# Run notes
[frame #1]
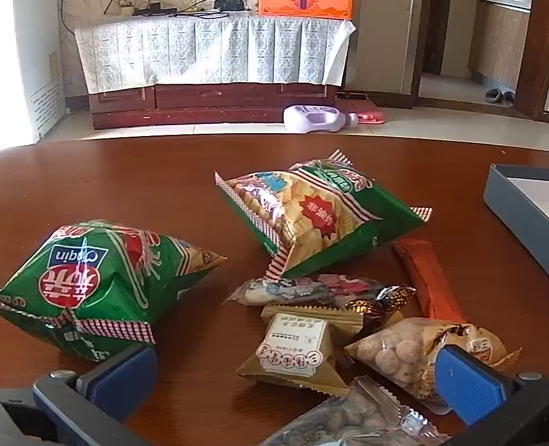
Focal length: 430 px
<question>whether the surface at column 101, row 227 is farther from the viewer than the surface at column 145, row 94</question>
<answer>No.</answer>
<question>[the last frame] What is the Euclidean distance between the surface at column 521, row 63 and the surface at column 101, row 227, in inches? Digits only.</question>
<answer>124.2</answer>
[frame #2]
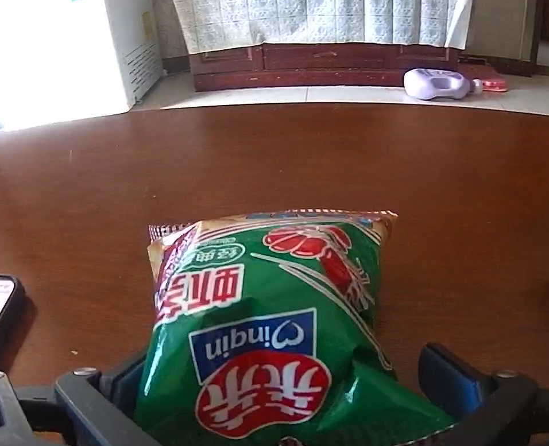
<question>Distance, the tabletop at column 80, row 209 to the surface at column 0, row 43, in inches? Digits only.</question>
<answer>71.8</answer>
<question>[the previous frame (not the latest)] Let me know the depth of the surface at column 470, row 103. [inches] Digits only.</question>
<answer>101.9</answer>
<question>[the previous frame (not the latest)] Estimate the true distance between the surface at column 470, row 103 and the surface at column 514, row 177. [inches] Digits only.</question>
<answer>99.8</answer>
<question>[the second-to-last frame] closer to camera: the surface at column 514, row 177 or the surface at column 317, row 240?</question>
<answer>surface at column 317, row 240</answer>
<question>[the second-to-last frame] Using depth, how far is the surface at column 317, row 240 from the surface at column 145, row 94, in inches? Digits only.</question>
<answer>72.0</answer>
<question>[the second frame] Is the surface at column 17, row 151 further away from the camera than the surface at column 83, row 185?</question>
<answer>Yes.</answer>
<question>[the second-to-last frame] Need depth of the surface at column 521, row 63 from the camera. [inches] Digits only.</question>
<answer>99.6</answer>
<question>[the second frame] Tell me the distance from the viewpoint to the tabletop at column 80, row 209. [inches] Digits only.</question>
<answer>11.5</answer>
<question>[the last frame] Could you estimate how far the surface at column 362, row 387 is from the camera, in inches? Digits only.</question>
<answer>3.9</answer>
